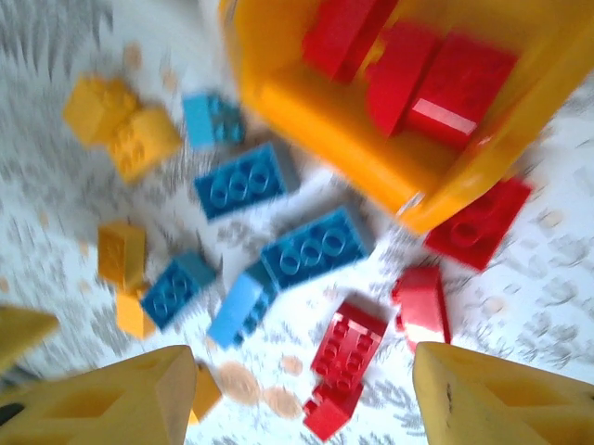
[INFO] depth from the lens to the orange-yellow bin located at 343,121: 0.171 meters.
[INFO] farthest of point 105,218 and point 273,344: Point 105,218.
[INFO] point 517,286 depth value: 0.193 meters.
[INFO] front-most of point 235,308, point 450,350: Point 450,350.
